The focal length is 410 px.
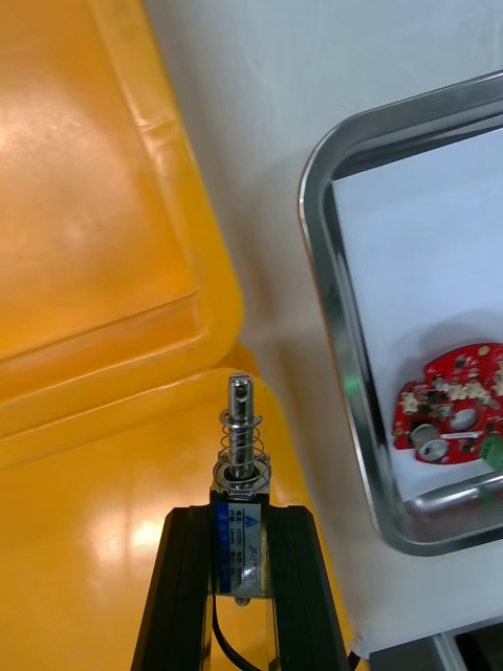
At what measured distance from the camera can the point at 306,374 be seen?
245mm

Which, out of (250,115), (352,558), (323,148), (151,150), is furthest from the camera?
(352,558)

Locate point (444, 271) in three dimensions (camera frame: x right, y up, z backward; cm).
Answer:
(11.4, 3.1, -23.0)

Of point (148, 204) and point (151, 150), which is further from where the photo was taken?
point (148, 204)

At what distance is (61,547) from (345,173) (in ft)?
0.935

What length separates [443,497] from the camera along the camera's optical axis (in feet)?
0.884

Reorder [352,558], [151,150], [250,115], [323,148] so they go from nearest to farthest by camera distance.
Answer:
1. [151,150]
2. [323,148]
3. [250,115]
4. [352,558]

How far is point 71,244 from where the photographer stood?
0.215m

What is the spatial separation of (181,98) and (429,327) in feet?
0.600

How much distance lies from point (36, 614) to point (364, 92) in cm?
38.2

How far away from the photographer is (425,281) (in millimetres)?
231

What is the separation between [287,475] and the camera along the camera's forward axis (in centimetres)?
18.6

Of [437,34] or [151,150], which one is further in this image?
[437,34]

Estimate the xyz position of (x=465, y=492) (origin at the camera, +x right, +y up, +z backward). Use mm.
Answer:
(148, -110, -269)

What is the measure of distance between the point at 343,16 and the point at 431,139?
0.073 metres

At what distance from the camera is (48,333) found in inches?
8.92

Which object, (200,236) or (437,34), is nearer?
(200,236)

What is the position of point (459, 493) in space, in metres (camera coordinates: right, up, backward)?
(0.144, -0.111, -0.270)

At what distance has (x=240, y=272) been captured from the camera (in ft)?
0.742

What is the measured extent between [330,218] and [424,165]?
5.6cm

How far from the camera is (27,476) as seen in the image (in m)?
0.250

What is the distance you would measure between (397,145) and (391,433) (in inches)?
6.52

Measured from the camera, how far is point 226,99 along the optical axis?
0.665 ft
